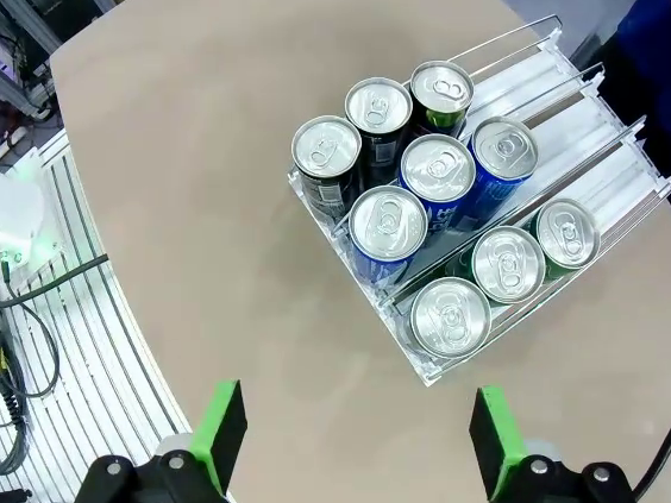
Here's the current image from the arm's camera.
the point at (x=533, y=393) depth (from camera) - 14.6 inches.
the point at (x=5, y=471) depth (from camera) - 19.5 inches.
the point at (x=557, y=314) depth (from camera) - 15.2 inches.
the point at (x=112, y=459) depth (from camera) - 3.7 inches.
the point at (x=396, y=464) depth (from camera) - 14.5 inches.
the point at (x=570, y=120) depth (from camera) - 16.9 inches.
